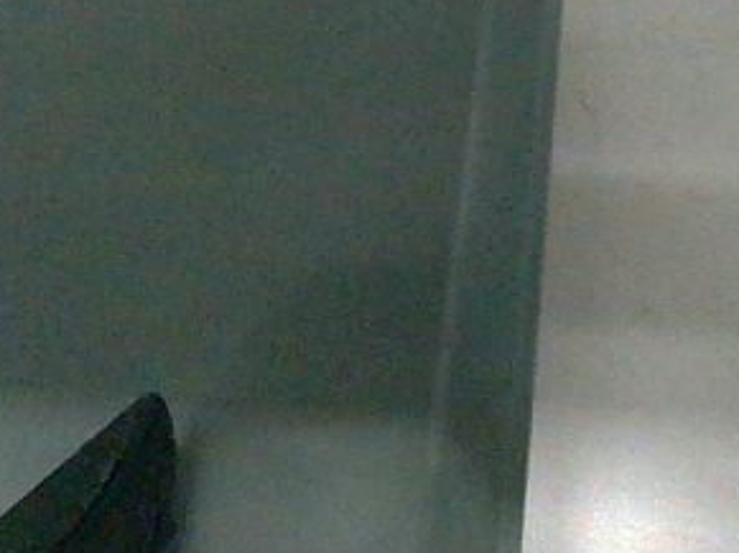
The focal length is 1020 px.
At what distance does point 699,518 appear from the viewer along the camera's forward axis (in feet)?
0.35

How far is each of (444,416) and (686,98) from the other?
5.4 cm

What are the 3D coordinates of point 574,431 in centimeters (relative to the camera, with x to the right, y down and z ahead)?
(2.2, 1.7, 11.1)

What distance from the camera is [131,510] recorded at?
89 millimetres

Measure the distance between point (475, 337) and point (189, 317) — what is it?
1.23 inches

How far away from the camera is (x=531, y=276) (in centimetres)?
10.7

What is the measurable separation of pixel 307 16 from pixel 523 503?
6.7 centimetres

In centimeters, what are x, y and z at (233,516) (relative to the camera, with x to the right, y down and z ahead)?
(-1.3, 2.3, 10.5)

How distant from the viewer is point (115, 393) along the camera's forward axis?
0.368ft

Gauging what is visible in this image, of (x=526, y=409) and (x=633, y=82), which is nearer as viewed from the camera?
(x=526, y=409)

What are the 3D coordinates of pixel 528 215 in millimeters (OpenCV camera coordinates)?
(17, -7, 110)

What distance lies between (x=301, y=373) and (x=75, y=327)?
2.5 centimetres

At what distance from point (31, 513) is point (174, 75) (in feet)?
0.20

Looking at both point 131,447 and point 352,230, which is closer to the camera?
point 131,447

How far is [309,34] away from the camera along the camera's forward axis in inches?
5.07

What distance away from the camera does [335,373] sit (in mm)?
110

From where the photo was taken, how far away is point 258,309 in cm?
11.4

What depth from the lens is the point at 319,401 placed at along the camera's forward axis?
10.9 cm

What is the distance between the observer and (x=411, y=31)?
0.418 feet
